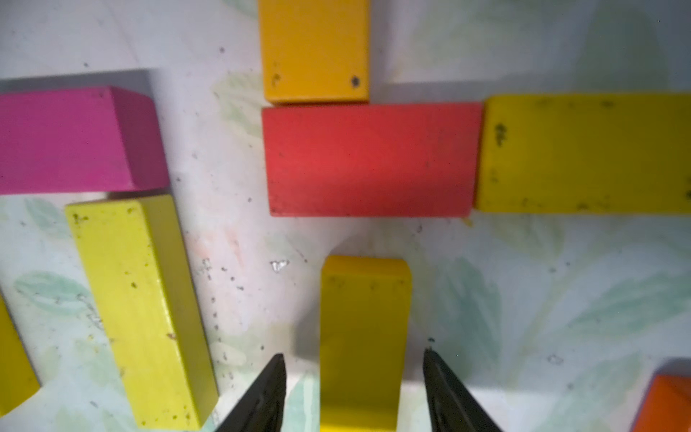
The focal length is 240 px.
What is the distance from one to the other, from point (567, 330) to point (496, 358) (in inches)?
1.06

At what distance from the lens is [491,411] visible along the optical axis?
10.1 centimetres

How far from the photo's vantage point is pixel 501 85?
0.074 metres

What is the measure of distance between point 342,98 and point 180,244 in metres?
0.078

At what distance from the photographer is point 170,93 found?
8.2 cm

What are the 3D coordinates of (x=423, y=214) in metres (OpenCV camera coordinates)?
(0.023, -0.001, 0.070)

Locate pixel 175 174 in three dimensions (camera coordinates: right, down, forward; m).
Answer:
(-0.062, -0.016, 0.088)

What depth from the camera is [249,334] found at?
0.334 ft

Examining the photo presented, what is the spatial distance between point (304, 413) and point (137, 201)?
104mm

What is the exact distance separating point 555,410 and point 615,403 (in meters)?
0.022

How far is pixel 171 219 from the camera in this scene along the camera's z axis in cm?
8.8

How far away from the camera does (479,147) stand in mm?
67

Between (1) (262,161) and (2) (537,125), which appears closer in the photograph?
(2) (537,125)

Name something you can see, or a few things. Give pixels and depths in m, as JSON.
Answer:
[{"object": "yellow block", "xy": [583, 153], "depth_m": 0.063}, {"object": "red block", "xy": [369, 161], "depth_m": 0.068}, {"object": "orange-yellow bar", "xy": [315, 53], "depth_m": 0.063}]

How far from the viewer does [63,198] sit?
0.095 m

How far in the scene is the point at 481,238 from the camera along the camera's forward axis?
0.085 m

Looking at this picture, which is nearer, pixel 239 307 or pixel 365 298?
pixel 365 298
